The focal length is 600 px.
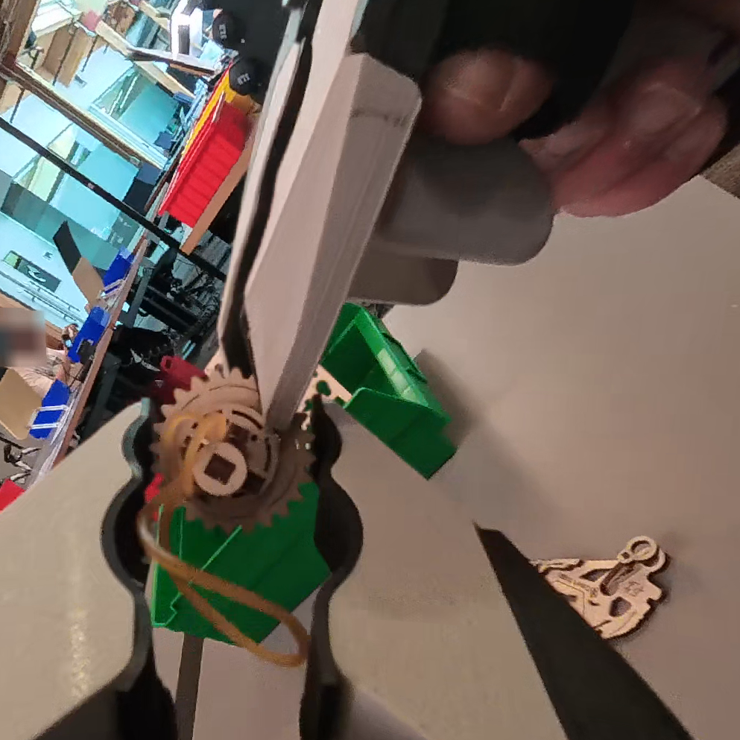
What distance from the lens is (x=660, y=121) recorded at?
17.0 centimetres

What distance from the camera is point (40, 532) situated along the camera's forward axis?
8.0 centimetres

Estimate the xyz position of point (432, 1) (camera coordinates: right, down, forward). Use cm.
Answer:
(0.8, -5.8, 11.5)

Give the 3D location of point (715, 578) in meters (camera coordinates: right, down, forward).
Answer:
(0.146, 0.097, 0.292)

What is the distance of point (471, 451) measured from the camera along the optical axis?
0.46 metres

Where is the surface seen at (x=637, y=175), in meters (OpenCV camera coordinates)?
(0.064, -0.046, 0.184)

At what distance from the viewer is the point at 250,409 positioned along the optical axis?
11.8cm

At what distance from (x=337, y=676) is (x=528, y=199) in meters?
0.11

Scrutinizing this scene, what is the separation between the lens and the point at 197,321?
435.3cm

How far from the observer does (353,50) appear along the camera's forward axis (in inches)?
4.43

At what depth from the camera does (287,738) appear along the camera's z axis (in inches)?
16.25

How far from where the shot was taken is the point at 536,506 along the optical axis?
0.38m

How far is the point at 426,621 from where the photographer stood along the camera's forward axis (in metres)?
0.08
